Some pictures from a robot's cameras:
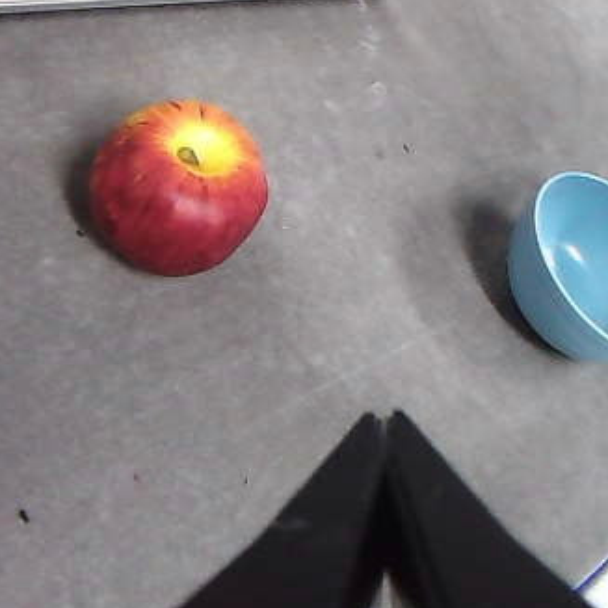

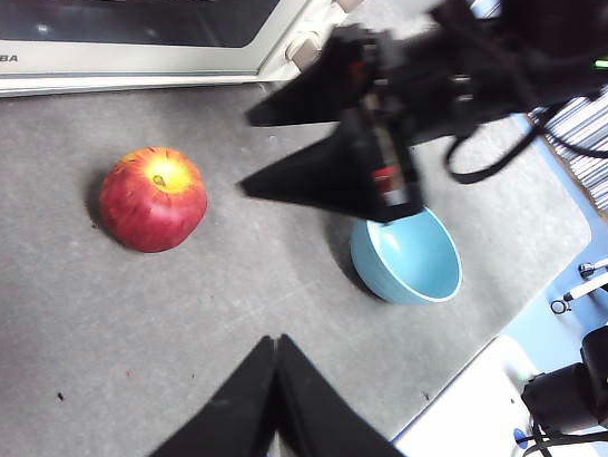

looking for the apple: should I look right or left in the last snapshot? left
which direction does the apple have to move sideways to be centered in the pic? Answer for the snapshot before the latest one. right
